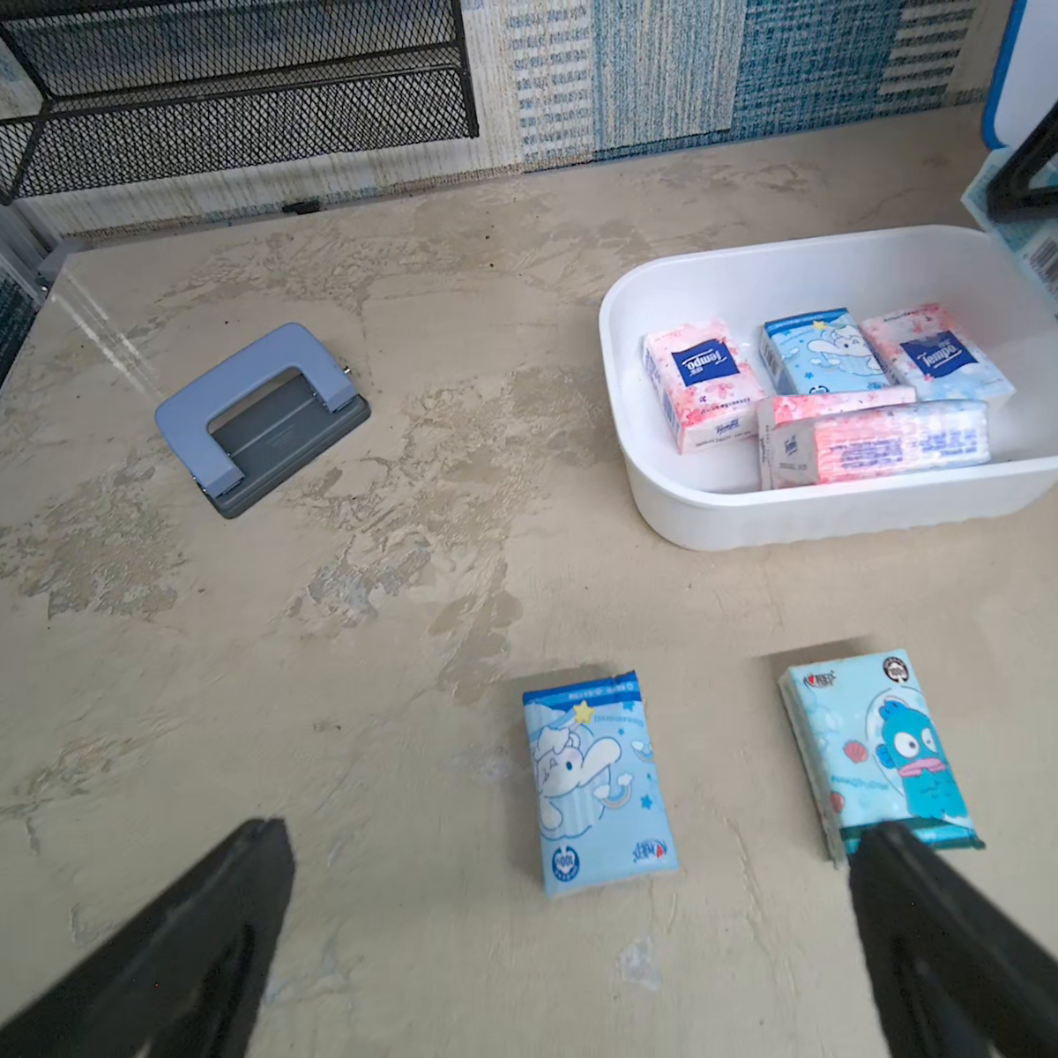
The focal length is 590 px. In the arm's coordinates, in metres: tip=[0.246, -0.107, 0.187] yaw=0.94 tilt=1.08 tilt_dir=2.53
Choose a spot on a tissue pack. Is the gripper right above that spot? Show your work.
Tissue pack: pixel (870, 743)
Spot straight below the gripper: (592, 909)
Error right in the picture ≈ 0.112 m
Error up in the picture ≈ 0.051 m
Picture right, in the arm's axes = (cos(yaw), sin(yaw)) = (cos(0.94), sin(0.94)) = (0.590, 0.808)
Picture up, in the arm's axes = (-sin(yaw), cos(yaw)) = (-0.808, 0.590)
Move = error right × picture right + error up × picture up = 0.112 × (0.590, 0.808) + 0.051 × (-0.808, 0.590) = (0.025, 0.121) m
Target = tip + move = (0.246, -0.107) + (0.025, 0.121) = (0.271, 0.014) m
Distance to move = √(0.025² + 0.121²) = 0.124 m
Lined up (within 0.02 m)? 0.124 ≥ 0.02, so no
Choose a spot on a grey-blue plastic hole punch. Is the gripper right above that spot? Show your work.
Grey-blue plastic hole punch: pixel (242, 457)
Spot straight below the gripper: (592, 909)
Error right in the picture ≈ -0.202 m
Error up in the picture ≈ 0.212 m
Picture right, in the arm's axes = (cos(yaw), sin(yaw)) = (cos(0.94), sin(0.94)) = (0.590, 0.808)
Picture up, in the arm's axes = (-sin(yaw), cos(yaw)) = (-0.808, 0.590)
Move = error right × picture right + error up × picture up = -0.202 × (0.590, 0.808) + 0.212 × (-0.808, 0.590) = (-0.290, -0.038) m
Target = tip + move = (0.246, -0.107) + (-0.290, -0.038) = (-0.044, -0.145) m
Distance to move = √((-0.290)² + (-0.038)²) = 0.292 m
Lined up (within 0.02 m)? 0.292 ≥ 0.02, so no
